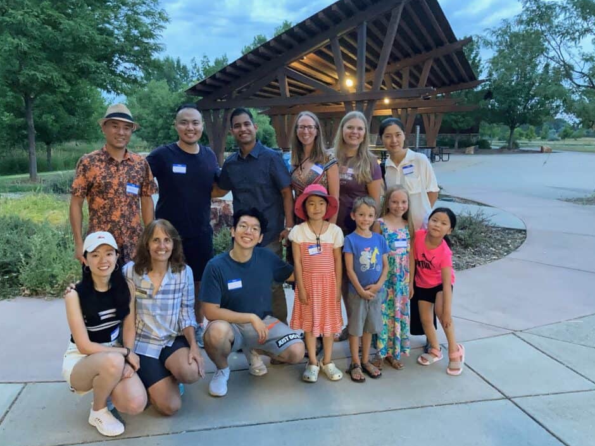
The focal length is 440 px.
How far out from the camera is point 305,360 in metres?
3.24

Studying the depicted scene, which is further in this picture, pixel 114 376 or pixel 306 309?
pixel 306 309

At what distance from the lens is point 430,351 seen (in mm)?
3251

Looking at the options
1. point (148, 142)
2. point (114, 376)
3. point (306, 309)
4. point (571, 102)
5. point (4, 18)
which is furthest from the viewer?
point (148, 142)

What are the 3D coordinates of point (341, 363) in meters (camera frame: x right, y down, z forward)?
(0.32, 1.02, 3.19)

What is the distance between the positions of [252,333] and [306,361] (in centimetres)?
59

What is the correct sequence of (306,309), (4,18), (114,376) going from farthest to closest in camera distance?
1. (4,18)
2. (306,309)
3. (114,376)

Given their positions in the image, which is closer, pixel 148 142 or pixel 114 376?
pixel 114 376

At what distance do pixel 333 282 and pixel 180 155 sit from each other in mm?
1465

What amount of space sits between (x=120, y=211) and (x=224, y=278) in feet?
2.91

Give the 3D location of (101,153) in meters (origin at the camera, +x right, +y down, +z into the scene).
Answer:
(-1.35, -0.48, 3.00)

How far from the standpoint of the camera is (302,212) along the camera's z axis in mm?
3008

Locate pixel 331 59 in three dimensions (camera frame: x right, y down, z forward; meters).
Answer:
(1.06, -5.15, 13.87)

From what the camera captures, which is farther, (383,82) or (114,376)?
(383,82)

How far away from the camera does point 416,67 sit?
1684cm

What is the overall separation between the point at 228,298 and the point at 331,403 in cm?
92

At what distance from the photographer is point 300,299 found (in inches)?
117

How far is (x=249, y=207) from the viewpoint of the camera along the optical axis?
3181mm

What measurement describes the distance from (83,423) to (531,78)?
40.8ft

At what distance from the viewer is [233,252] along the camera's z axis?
289cm

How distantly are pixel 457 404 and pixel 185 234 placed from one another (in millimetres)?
2175

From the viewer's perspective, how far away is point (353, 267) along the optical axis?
117 inches

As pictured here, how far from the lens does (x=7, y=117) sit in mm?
19560
